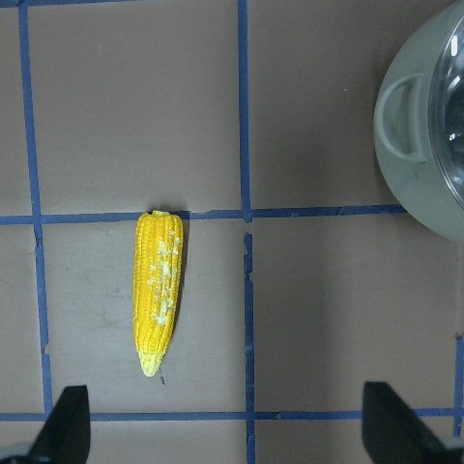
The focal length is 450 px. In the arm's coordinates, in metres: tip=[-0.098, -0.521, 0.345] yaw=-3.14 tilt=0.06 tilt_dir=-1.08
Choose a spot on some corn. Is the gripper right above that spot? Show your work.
Corn: pixel (158, 263)
Spot straight below the gripper: (209, 266)
Gap right in the picture ≈ -0.054 m
Gap up in the picture ≈ 0.010 m
Picture right, in the arm's axes = (cos(yaw), sin(yaw)) = (cos(-3.14), sin(-3.14)) = (-1.000, -0.002)
Picture up, in the arm's axes = (-sin(yaw), cos(yaw)) = (0.002, -1.000)
Move = gap right × picture right + gap up × picture up = -0.054 × (-1.000, -0.002) + 0.010 × (0.002, -1.000) = (0.054, -0.010) m
Target = tip + move = (-0.098, -0.521) + (0.054, -0.010) = (-0.044, -0.531) m
Distance to move = √(0.054² + (-0.010)²) = 0.055 m
Lined up (within 0.02 m)? 0.055 ≥ 0.02, so no
